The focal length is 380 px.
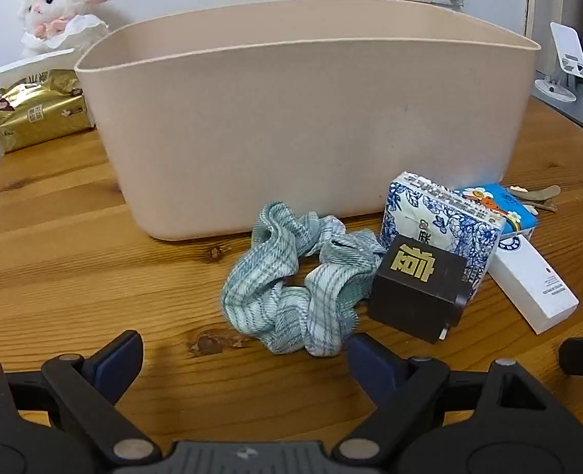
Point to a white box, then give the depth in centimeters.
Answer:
[531,282], 18.5 centimeters

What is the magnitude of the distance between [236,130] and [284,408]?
5.17 inches

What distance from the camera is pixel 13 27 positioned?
45.0 cm

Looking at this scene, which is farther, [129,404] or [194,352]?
[194,352]

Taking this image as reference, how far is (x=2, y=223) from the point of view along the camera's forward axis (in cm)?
26.9

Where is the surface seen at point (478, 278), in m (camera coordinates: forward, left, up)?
(0.186, -0.099, -0.021)

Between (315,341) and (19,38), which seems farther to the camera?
(19,38)

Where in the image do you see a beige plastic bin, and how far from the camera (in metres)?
[313,114], 0.183 metres

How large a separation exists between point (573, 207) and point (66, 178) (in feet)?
1.50

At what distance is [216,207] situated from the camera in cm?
21.5

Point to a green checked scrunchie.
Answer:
(292, 284)

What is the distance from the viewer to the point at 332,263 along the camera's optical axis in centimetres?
16.2

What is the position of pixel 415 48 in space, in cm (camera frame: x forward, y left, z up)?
(16.7, -6.3, 9.2)

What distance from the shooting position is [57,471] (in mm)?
45

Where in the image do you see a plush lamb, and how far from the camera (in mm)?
(60, 6), 389 mm

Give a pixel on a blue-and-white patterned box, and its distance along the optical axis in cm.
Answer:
(442, 217), 18.6 cm

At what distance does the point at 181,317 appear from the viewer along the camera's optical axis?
0.642 ft

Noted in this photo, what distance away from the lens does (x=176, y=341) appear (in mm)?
184

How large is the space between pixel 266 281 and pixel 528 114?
44.3 cm

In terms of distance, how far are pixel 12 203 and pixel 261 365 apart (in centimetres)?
28.9

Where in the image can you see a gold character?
(413, 261)

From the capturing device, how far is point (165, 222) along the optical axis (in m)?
0.22

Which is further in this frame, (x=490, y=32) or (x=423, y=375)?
(x=490, y=32)
